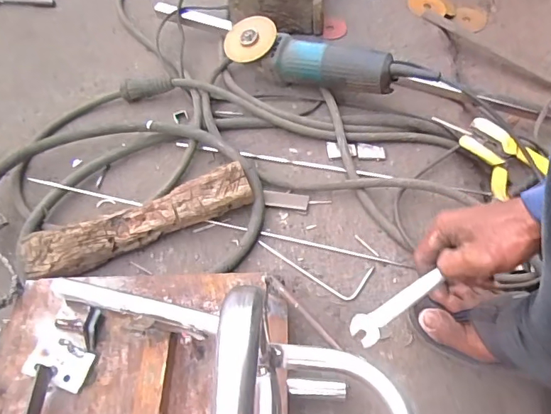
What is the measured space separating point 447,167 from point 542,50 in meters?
0.39

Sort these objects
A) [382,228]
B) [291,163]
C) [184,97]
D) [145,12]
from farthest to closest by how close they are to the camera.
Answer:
[145,12]
[184,97]
[291,163]
[382,228]

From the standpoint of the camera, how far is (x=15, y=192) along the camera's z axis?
0.67 meters

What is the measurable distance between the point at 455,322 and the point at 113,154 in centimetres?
51.1

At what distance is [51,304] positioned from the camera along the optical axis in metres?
0.52

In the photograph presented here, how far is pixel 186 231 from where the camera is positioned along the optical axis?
0.61 m

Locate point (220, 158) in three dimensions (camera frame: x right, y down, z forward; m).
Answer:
(-0.081, -0.070, 0.685)

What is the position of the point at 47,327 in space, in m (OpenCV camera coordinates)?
(-0.248, 0.131, 0.509)

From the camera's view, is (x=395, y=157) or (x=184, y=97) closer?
(x=395, y=157)

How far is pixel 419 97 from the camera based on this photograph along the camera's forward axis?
0.75 meters

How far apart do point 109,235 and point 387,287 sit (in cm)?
34.7

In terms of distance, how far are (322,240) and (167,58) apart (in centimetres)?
44.4

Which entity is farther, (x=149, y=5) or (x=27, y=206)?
(x=149, y=5)

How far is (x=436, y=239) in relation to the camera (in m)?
0.43

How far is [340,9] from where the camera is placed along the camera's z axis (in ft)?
2.90

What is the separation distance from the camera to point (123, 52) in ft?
2.82

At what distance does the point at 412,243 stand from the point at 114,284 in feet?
1.20

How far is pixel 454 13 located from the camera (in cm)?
92.2

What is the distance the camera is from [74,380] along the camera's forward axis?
0.47 m

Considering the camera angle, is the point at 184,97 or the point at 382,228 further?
the point at 184,97

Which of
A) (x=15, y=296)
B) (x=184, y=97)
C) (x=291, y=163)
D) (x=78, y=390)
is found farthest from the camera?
(x=184, y=97)

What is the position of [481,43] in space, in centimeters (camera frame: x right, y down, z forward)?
(39.0, -31.1, 88.6)

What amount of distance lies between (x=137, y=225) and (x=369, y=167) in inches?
12.96
